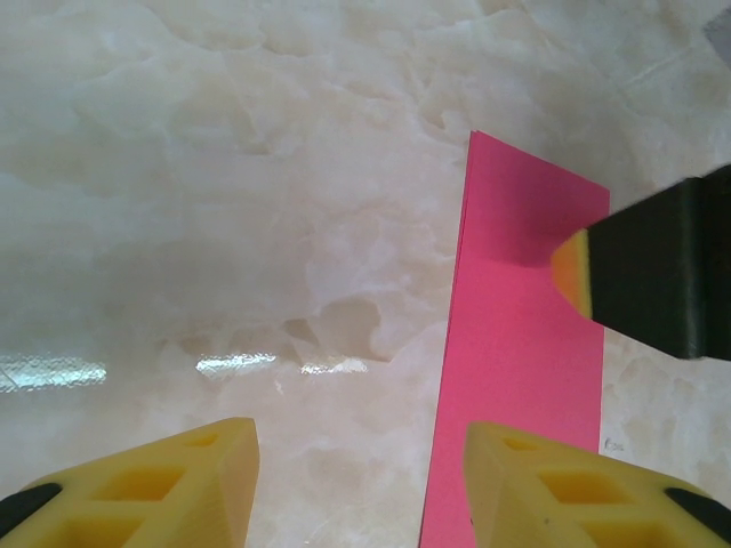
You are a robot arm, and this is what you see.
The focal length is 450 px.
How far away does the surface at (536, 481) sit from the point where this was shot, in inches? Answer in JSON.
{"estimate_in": 2.6}
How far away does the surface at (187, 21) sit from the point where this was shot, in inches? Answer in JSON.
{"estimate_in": 6.5}
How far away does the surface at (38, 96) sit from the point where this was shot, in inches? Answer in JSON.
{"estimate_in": 5.6}
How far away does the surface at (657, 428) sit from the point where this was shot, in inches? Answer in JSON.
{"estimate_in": 9.6}
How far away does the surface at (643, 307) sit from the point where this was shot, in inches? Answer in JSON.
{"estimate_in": 5.6}
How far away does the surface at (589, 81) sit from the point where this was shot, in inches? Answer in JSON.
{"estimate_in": 10.2}
